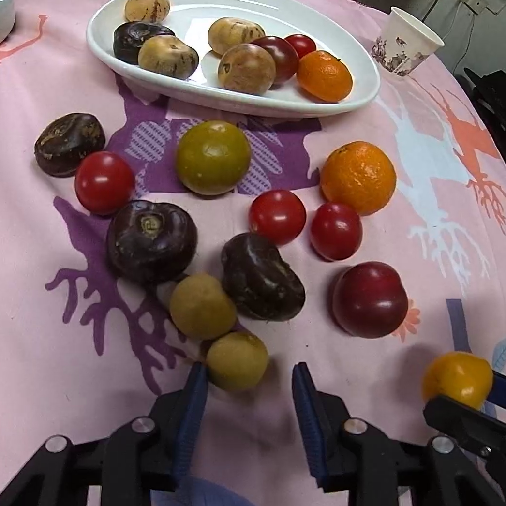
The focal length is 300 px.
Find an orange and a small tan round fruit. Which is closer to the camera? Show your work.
Orange: pixel (358, 175), depth ≈ 14.5 cm
Small tan round fruit: pixel (237, 359), depth ≈ 11.7 cm
Depths: 11.7 < 14.5
Closer to the camera: small tan round fruit
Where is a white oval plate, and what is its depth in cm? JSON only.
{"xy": [207, 92], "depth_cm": 13.4}
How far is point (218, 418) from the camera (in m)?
0.13
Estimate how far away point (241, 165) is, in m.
0.14
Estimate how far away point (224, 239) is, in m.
0.15
